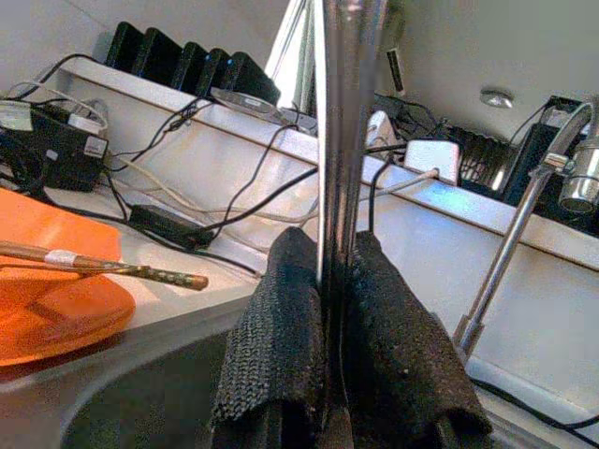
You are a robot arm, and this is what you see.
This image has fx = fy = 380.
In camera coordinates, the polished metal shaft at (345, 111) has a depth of 6.4cm.
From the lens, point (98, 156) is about 69.3cm away.
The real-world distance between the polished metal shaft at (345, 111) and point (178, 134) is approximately 68.7cm.
